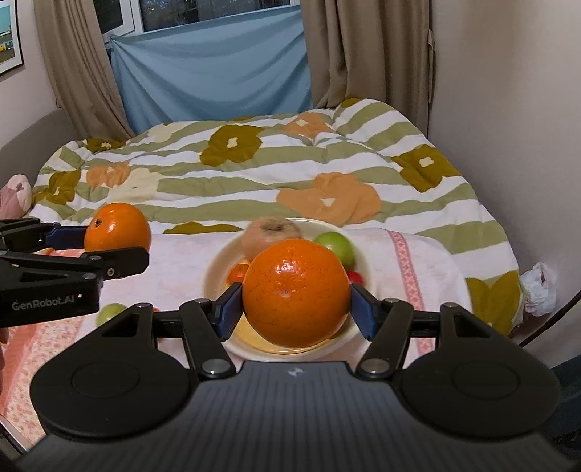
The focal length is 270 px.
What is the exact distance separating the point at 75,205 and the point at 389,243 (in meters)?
1.135

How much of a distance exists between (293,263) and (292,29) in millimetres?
1440

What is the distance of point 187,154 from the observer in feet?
3.250

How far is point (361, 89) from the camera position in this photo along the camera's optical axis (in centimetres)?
109.5

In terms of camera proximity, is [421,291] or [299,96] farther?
[299,96]

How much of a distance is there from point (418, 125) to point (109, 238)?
1467 mm

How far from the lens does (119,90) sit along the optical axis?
124.3 centimetres

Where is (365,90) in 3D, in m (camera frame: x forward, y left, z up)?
(1.106, -0.324, 0.615)

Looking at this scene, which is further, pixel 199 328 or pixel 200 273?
pixel 200 273

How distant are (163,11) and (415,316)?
172.1cm

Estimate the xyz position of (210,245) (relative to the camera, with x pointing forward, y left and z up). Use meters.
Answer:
(0.386, 0.123, -0.031)

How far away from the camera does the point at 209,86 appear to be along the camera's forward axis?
1.323 metres

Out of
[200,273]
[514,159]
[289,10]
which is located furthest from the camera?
[289,10]

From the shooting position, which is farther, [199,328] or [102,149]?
[102,149]

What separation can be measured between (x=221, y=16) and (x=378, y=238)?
143.4cm

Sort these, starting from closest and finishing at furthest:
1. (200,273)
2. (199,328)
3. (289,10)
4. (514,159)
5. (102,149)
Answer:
(199,328), (200,273), (514,159), (289,10), (102,149)

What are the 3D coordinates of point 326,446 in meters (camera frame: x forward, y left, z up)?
(0.034, -0.005, -0.038)

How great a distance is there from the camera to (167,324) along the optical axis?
3.31 inches

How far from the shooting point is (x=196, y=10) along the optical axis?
1.049 meters

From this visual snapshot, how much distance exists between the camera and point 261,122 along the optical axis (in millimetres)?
1142

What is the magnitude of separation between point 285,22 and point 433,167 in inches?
41.28

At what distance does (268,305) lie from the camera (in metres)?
0.115

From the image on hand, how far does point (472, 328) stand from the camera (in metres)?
0.070
